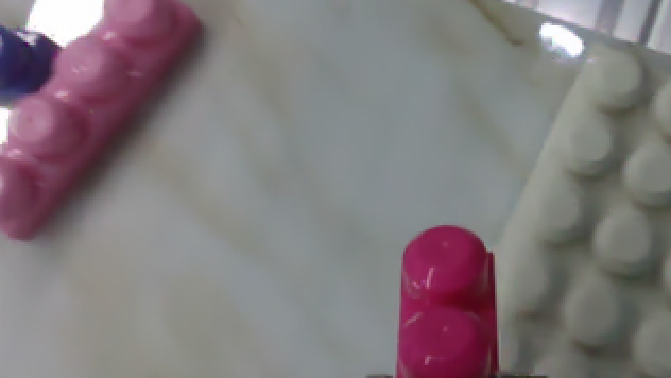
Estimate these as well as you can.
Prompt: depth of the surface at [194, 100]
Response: approximately 45.7 cm

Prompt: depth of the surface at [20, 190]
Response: approximately 42.5 cm

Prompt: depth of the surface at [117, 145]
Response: approximately 45.8 cm

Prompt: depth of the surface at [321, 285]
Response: approximately 43.8 cm

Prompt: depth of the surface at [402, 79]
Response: approximately 44.7 cm

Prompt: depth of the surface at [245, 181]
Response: approximately 44.8 cm

